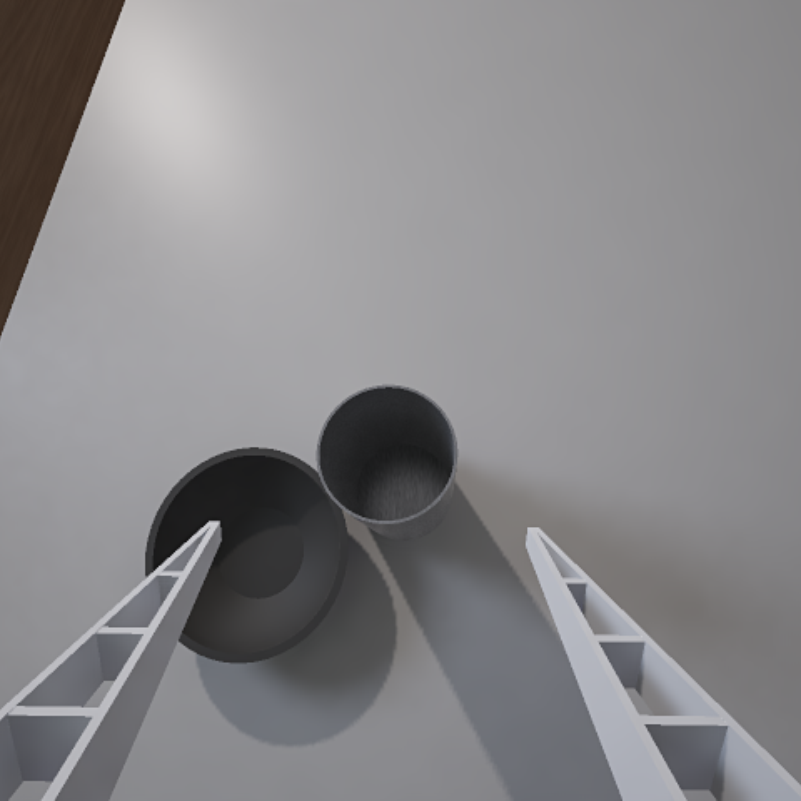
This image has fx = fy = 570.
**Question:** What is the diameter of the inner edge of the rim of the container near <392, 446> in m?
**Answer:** 0.050 meters

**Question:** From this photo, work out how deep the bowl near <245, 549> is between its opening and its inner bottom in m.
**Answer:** 0.023 meters

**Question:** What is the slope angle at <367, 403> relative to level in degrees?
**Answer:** 90 deg

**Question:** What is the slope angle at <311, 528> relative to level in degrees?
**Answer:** 33 deg

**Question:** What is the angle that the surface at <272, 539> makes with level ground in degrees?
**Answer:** 0 deg

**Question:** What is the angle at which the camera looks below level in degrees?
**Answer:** 72 deg

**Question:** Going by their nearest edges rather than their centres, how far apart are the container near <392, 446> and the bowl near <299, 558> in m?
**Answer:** 0.005 meters

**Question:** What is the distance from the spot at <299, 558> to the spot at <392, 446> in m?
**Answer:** 0.074 meters

